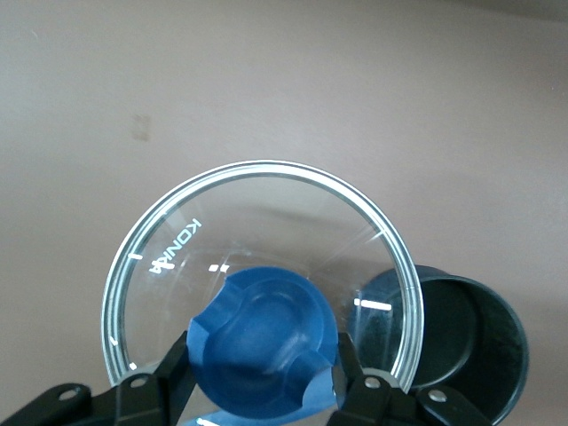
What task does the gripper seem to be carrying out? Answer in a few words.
Handling a blue object
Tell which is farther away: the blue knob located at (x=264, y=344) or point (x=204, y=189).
Point (x=204, y=189).
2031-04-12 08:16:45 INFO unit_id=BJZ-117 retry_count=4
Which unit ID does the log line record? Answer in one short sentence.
The unit ID recorded is BJZ-117.
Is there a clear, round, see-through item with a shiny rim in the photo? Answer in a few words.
Yes, there is.
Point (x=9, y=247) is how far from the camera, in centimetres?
41.0 cm.
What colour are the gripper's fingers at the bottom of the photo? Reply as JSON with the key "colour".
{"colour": "black"}
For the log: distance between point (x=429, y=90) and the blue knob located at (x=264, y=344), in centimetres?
37.1 cm.
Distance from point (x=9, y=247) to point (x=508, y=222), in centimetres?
59.9 cm.
